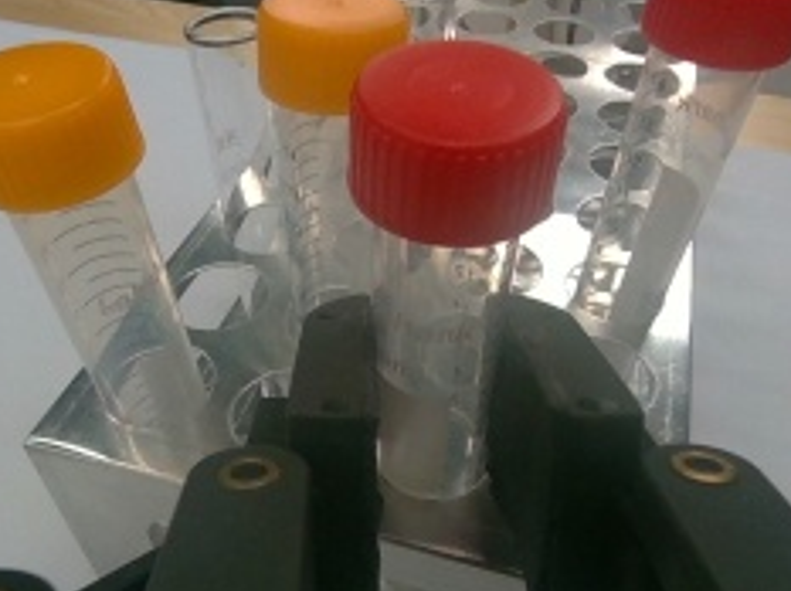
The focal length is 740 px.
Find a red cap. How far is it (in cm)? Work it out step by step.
Location: (456, 103)
Endpoints: (351, 144), (561, 144)
Apparent span = 561 - 351 = 210 px
Real span ≈ 1.7 cm
Distance from the camera = focal length · real span / apparent span = 740 · 1.7 / 210 = 6.0 cm
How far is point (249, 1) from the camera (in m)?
1.620
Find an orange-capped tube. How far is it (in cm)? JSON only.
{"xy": [39, 120], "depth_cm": 7.9}
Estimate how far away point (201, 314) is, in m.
0.134
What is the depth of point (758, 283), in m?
0.260
